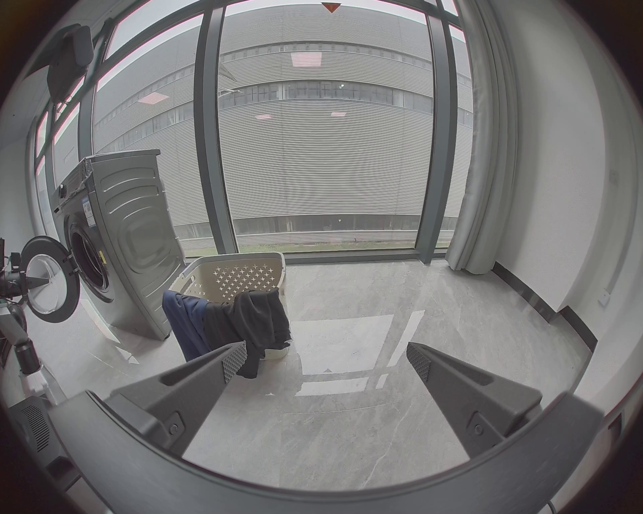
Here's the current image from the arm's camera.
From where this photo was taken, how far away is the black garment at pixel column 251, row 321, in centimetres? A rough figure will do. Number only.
42
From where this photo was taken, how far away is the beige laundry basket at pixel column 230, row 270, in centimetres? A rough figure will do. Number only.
67
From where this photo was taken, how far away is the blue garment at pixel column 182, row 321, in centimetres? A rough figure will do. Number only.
41
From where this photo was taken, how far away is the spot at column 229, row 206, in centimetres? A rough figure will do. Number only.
111
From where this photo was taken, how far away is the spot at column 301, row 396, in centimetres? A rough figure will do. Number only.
49
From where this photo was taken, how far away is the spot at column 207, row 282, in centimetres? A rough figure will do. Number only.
65
